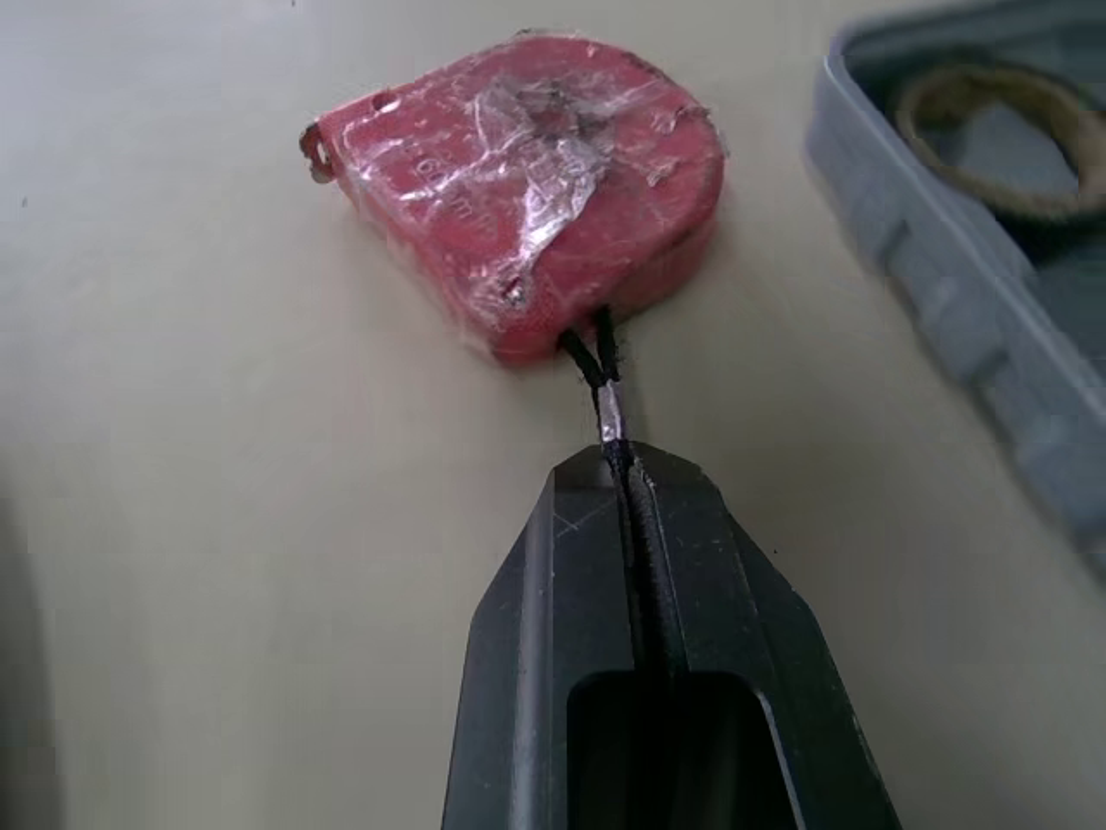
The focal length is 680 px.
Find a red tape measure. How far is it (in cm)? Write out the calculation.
Pixel: (519, 184)
Edges: (402, 255), (695, 99)
Span in the image = √((695 - 402)² + (255 - 99)²) = 332 px
Physical span ≈ 5.7 cm
Distance = focal length · physical span / span in the image = 680 · 5.7 / 332 = 11.7 cm
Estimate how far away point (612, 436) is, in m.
0.101
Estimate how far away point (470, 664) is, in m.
0.063
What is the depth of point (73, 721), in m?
0.084
